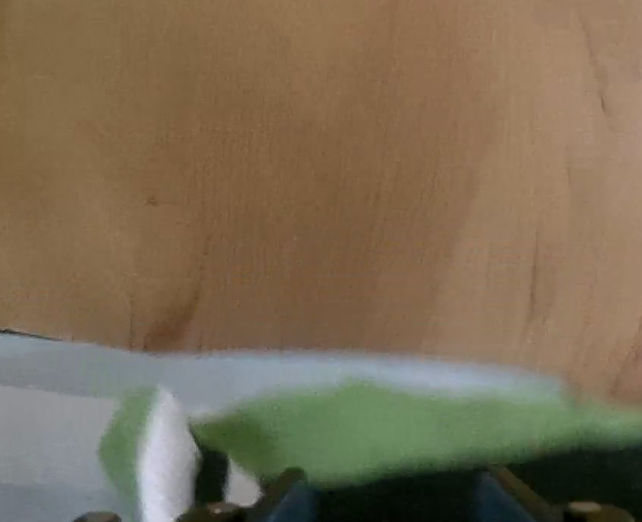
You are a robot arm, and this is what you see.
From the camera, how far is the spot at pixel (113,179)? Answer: Roughly 26.7cm from the viewpoint.
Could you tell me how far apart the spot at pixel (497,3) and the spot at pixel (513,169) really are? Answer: Approximately 10.4cm.
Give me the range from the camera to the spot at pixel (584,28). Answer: That's 29.4cm.
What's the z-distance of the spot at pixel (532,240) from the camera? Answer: Looks like 35.8cm.
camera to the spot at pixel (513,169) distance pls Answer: Its depth is about 32.9cm.
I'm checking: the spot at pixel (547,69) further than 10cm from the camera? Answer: Yes
